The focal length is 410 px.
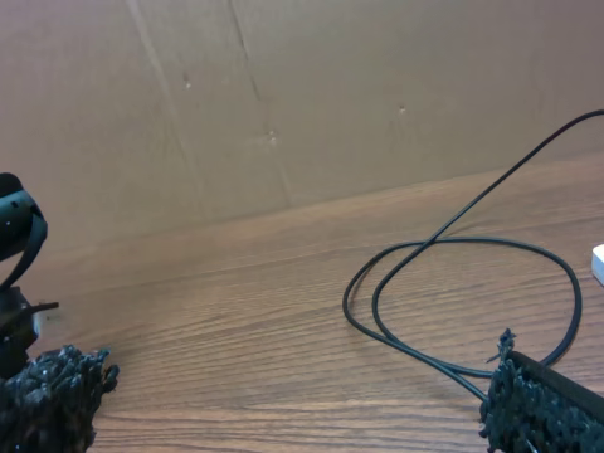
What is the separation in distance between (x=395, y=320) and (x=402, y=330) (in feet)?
0.047

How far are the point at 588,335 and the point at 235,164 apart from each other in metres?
0.495

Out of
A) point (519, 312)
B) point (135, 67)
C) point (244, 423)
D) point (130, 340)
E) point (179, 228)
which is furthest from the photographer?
point (179, 228)

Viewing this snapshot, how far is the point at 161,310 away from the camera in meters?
0.490

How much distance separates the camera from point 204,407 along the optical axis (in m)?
0.338

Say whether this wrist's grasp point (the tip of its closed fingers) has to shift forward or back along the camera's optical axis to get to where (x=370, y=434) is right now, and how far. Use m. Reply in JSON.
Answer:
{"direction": "forward", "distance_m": 0.182}

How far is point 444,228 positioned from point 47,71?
0.623 meters

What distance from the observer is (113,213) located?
2.346ft

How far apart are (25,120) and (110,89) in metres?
0.169

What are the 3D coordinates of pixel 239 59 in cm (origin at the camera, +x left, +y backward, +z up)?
(8.7, -56.9, 23.4)

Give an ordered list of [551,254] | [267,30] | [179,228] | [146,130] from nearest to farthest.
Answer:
[551,254] < [267,30] < [146,130] < [179,228]

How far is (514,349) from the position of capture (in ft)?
0.997

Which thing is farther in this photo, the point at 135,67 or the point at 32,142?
the point at 32,142

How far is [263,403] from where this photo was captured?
325 mm

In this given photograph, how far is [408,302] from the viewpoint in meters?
0.382

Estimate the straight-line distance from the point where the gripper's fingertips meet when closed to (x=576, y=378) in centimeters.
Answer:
26.3

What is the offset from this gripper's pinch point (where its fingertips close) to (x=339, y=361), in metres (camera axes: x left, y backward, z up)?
(-0.032, -0.248, -0.079)

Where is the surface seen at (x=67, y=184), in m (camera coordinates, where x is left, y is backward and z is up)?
(0.409, -0.704, 0.073)

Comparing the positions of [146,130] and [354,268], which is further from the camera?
[146,130]

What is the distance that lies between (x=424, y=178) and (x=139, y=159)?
0.451 meters

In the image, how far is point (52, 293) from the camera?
2.032 feet

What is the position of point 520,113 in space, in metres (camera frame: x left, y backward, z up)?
(-0.291, -0.542, 0.150)

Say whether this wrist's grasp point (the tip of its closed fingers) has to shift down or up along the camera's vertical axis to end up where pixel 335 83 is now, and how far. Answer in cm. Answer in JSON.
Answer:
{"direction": "up", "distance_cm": 23.2}

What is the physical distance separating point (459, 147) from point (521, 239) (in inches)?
7.82

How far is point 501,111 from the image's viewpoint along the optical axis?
545 millimetres

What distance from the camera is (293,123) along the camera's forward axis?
23.52 inches
